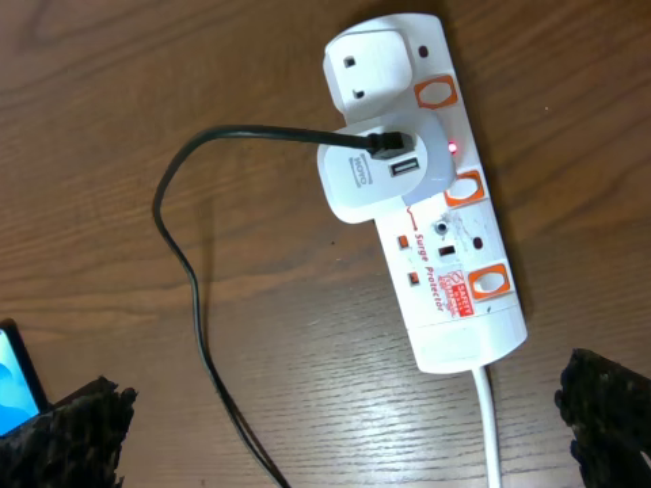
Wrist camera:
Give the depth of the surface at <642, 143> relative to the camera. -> About 9.2 inches.
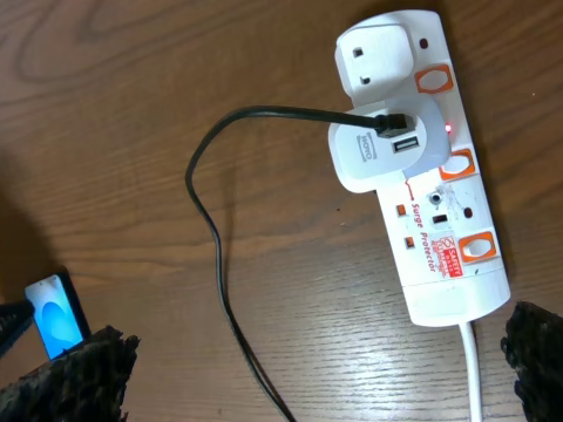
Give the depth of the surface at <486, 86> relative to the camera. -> About 9.4 inches.
